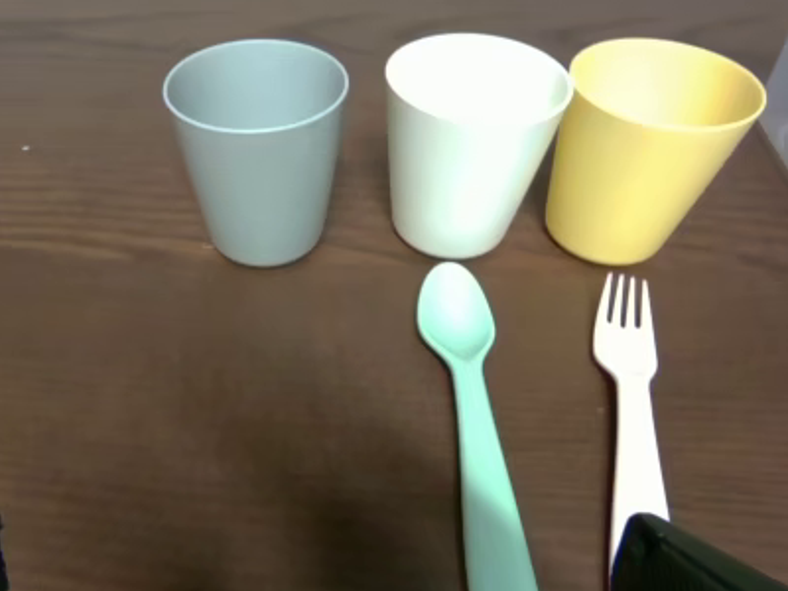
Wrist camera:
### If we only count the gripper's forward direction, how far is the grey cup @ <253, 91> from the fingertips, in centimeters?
About 24.8 cm, forward only.

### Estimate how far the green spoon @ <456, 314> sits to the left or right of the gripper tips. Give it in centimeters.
6.9 cm to the right to line up with the green spoon @ <456, 314>.

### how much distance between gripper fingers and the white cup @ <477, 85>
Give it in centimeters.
roughly 27.0 cm

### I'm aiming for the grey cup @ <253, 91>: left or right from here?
Left!

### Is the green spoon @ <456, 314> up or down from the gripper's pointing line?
In the gripper's frame, the vertical direction toward the green spoon @ <456, 314> is down.

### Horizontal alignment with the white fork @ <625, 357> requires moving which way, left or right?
Going by the photo, right.

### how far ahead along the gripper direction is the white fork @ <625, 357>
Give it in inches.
About 6.5 in along the axis.

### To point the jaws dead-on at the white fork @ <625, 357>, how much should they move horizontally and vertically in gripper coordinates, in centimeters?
The in-plane displacement from the gripper axis to the white fork @ <625, 357> amounts to 13.8 cm to the right and 5.9 cm down.

